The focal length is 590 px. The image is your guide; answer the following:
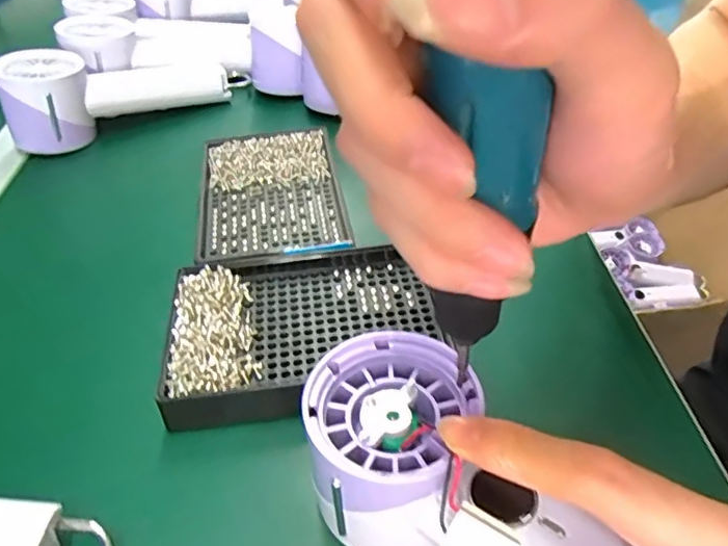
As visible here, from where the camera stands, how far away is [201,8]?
0.579 meters

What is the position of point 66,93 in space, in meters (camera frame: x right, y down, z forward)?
(-0.218, -0.132, 0.425)

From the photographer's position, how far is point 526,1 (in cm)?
10.3

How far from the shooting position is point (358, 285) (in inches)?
12.27

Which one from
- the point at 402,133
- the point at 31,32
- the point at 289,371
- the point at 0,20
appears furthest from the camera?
the point at 31,32

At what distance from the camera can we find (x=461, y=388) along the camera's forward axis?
214mm

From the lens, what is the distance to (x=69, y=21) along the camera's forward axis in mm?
480

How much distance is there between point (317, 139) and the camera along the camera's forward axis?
40.9cm

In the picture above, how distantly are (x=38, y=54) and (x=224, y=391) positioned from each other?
33.7 centimetres

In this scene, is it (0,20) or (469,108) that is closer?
(469,108)

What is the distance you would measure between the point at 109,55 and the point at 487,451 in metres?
0.447

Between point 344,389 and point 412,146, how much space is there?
0.121 meters

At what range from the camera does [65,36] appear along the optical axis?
0.460 meters

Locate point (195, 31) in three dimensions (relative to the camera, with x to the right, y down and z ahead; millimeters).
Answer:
(-159, -228, 550)

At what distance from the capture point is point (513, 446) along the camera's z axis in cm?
17.7

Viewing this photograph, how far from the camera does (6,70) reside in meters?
0.416

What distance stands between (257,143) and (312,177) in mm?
51

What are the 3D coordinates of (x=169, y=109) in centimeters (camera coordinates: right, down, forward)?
(-16.2, -13.6, 48.6)

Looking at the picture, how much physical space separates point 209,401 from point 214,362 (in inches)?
0.72

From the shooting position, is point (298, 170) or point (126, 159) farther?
point (126, 159)

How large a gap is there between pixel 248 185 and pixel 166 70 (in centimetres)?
17.7

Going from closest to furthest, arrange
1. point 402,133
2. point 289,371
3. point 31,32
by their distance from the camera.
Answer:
point 402,133 → point 289,371 → point 31,32

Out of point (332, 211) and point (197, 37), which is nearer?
point (332, 211)
